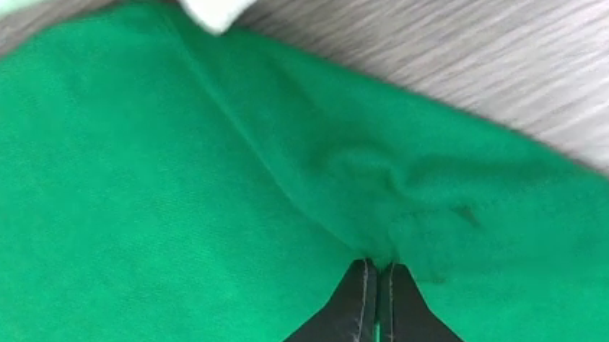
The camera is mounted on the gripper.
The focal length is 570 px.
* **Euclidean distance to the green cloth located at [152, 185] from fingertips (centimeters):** 6.5
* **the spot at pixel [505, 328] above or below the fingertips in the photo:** below
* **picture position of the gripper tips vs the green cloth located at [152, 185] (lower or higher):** lower
